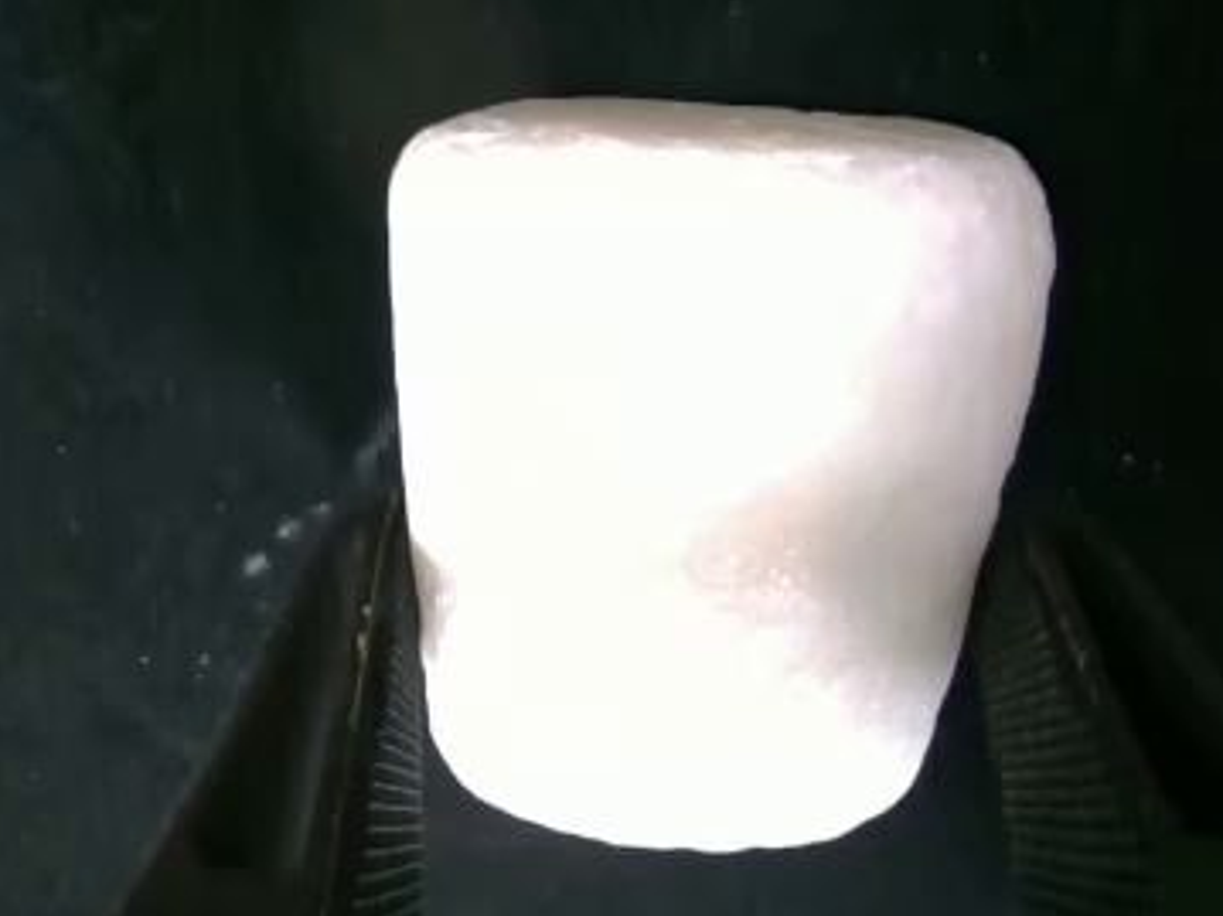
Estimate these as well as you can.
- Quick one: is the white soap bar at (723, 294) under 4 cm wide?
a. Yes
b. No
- b
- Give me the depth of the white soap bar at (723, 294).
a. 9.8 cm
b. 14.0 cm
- a
